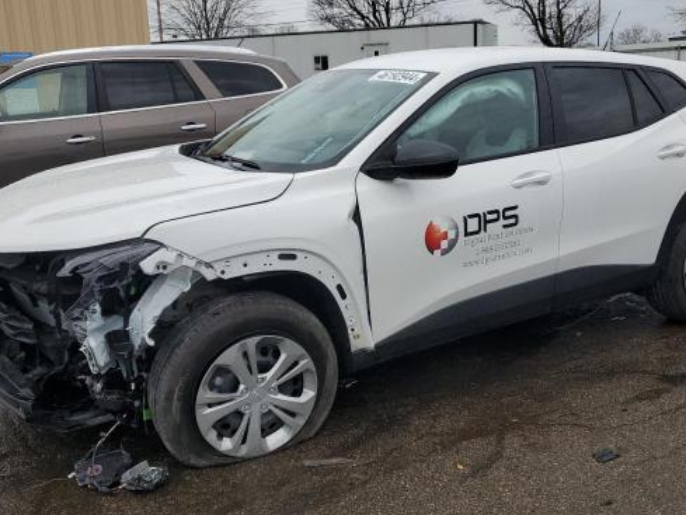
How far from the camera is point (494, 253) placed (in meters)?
3.60

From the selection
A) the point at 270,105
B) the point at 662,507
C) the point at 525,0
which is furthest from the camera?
the point at 525,0

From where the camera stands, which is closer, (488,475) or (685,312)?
(488,475)

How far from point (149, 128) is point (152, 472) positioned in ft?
14.4

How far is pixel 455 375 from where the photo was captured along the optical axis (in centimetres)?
412

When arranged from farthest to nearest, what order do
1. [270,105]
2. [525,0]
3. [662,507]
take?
[525,0] → [270,105] → [662,507]

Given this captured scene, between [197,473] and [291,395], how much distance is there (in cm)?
50

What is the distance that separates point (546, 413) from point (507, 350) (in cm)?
86

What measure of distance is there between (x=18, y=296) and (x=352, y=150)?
154 centimetres

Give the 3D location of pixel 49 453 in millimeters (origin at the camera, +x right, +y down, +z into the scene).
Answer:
(-1292, 866, 3390)

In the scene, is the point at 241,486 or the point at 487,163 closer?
the point at 241,486

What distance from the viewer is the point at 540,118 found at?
3.85 m

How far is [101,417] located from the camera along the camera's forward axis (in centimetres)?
301

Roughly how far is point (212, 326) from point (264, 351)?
0.96 ft

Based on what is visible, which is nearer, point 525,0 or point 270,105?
point 270,105

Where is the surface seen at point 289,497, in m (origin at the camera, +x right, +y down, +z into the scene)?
(-0.21, 0.94, 2.97)

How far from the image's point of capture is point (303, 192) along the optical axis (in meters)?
3.17

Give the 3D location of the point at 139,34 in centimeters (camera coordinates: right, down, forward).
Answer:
(-354, -389, 1320)

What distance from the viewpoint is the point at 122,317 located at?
2919 millimetres

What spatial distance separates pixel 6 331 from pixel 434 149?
1925 millimetres

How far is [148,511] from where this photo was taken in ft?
9.59

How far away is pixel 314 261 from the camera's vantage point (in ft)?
10.3

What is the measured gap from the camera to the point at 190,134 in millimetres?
7008
